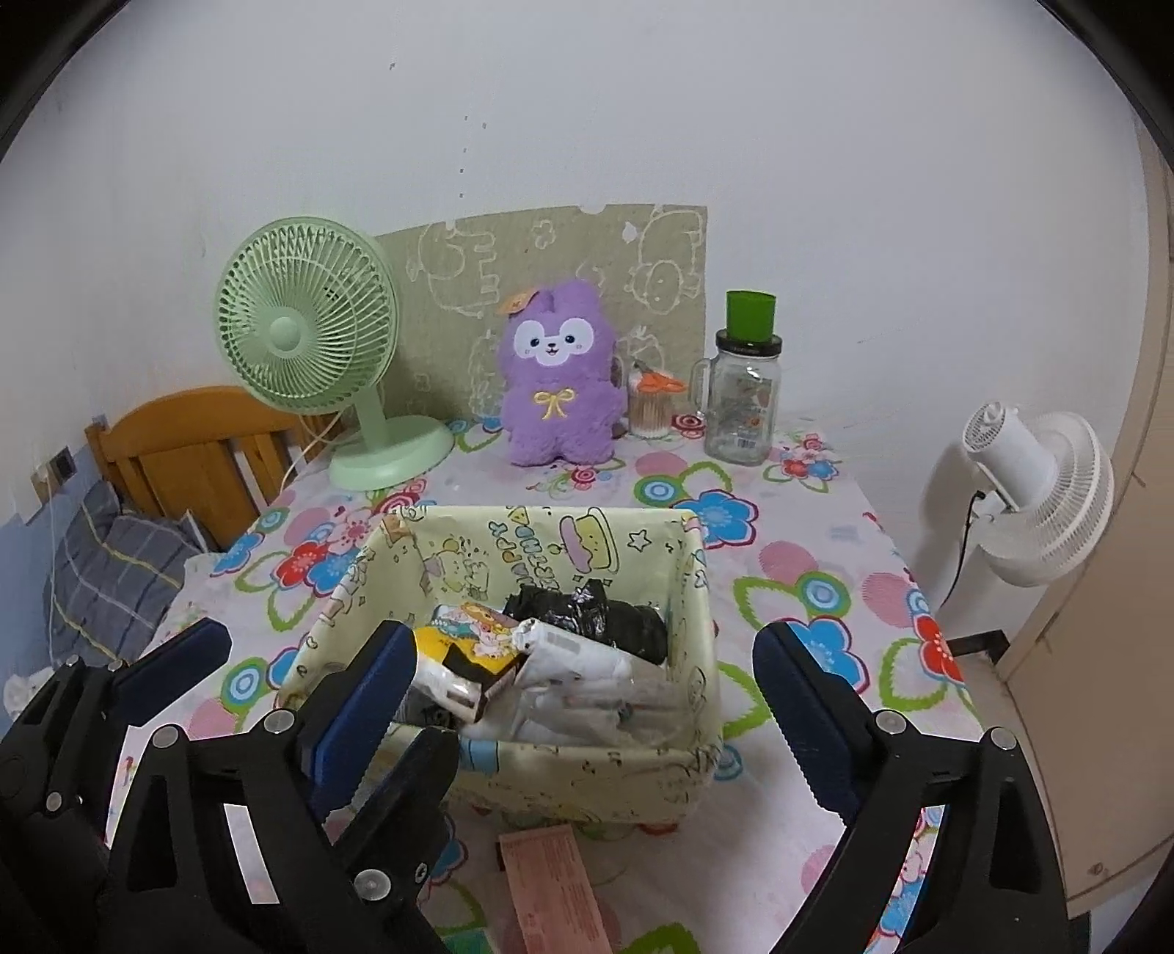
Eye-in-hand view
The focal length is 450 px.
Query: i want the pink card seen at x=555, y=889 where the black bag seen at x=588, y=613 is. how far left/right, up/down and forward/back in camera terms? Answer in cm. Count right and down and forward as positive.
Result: 1.7, -12.5, 9.4
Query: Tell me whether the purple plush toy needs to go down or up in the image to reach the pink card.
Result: down
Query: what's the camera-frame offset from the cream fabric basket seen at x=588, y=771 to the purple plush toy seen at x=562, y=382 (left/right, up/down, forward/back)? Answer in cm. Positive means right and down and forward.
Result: -2.4, -22.5, 32.8
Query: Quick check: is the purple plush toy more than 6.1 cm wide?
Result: Yes
